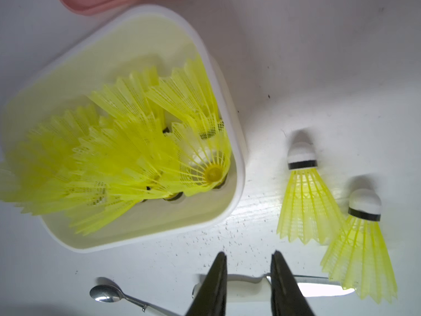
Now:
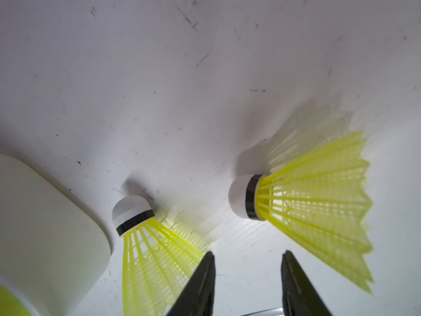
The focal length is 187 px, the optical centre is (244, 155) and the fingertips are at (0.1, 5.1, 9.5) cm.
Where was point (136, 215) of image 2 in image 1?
[305, 160]
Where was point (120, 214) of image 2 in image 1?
[296, 154]
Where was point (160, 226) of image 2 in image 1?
[319, 178]
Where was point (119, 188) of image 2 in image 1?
[288, 132]
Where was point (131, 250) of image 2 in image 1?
[295, 184]
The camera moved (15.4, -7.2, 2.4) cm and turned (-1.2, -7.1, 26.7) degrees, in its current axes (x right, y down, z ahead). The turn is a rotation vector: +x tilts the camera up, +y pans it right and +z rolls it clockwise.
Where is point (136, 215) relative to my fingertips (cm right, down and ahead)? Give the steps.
Same point in image 1: (305, 160)
Lens distortion: small
With the camera's turn undone = (305, 160) rotated by (1.2, 7.1, -26.7) degrees = (326, 122)
Disparity in x = 326 − 136 = 190 px
Pixels from centre = 326 − 244 = 82 px
Depth = (focal length × move right − pixels from centre × move ahead) / disparity = (187 × 15.4 − 82 × 2.4) / 190 = (2879.8 − 196.8) / 190 = 2683 / 190 = 14.1 cm
Right of the camera ≈ -8.2 cm
Down from the camera ≈ 4.3 cm
From the fingertips = (right, down, depth) − fingertips = (-8.2, 4.3, 14.1) − (0.1, 5.1, 9.5) = (-8.3, -0.8, 4.6) cm
Is that point where the fingertips would close? no
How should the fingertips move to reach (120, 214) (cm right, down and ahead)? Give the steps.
Same point in image 1: (296, 154)
Lens distortion: small
With the camera's turn undone = (296, 154) rotated by (1.2, 7.1, -26.7) degrees = (314, 120)
Disparity in x = 314 − 120 = 194 px
Pixels from centre = 314 − 244 = 70 px
Depth = (focal length × move right − pixels from centre × move ahead) / disparity = (187 × 15.4 − 70 × 2.4) / 194 = (2879.8 − 168) / 194 = 2711.8 / 194 = 14.0 cm
Right of the camera ≈ -9.4 cm
Down from the camera ≈ 4.2 cm
From the fingertips = (right, down, depth) − fingertips = (-9.4, 4.2, 14.0) − (0.1, 5.1, 9.5) = (-9.5, -0.9, 4.5) cm
Is that point where the fingertips would close? no
